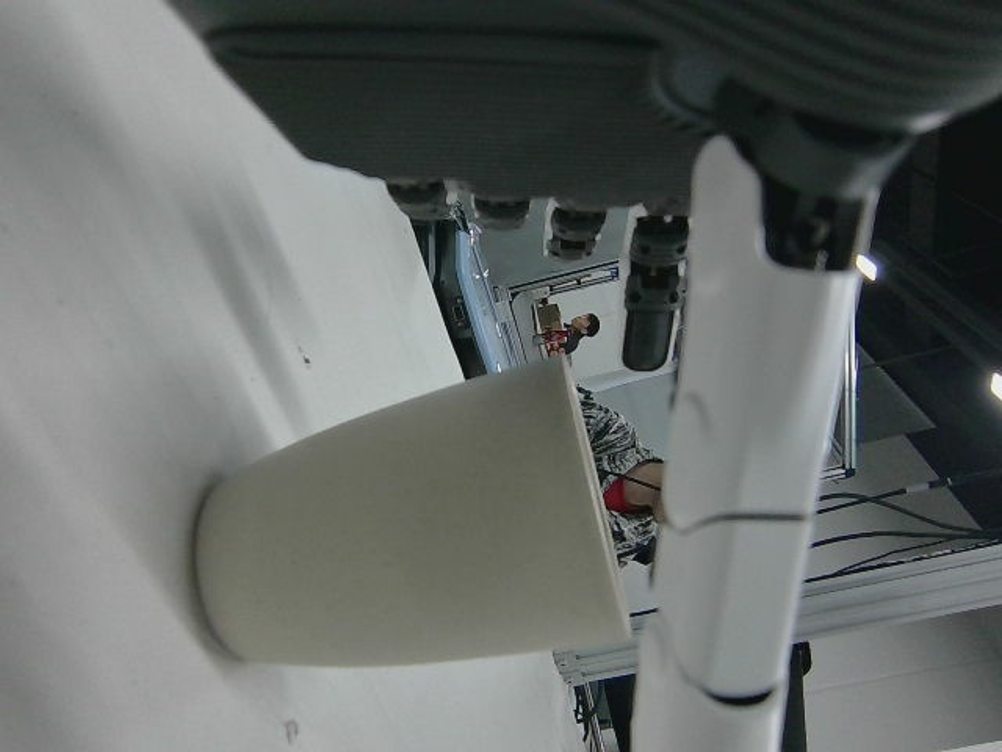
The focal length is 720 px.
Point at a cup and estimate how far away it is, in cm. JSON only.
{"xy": [410, 541], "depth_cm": 16.7}
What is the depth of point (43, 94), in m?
0.17
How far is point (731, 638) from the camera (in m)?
0.09
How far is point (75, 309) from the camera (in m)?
0.17
